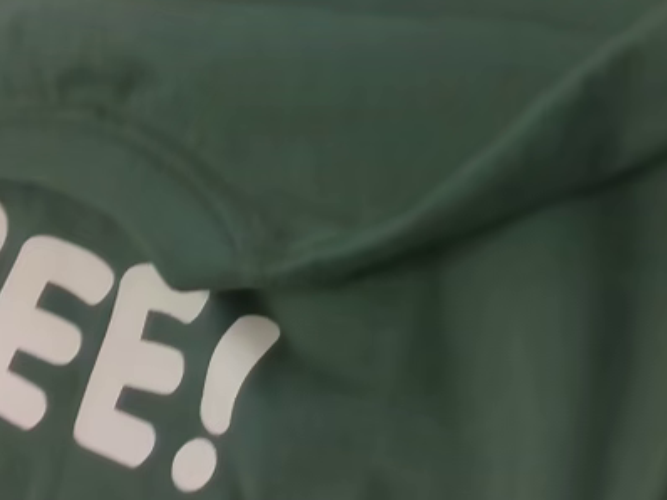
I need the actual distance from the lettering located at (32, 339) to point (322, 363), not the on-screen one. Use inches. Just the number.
3.8

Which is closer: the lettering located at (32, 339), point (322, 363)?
point (322, 363)

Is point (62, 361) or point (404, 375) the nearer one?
point (404, 375)

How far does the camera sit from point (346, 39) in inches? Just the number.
11.4

